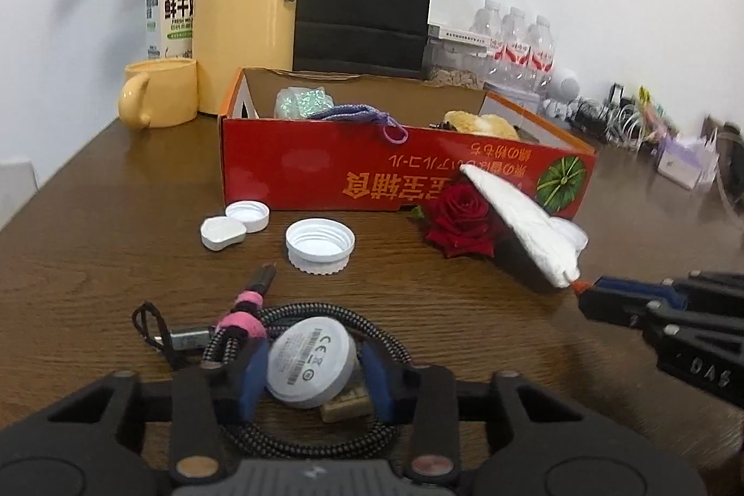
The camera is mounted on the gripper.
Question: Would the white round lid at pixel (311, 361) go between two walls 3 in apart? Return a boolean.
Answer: true

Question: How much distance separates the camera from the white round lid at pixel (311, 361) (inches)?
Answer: 5.9 in

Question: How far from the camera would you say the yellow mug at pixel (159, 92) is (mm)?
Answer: 430 mm

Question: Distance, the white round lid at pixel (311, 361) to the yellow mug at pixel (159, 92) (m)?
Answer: 0.409 m

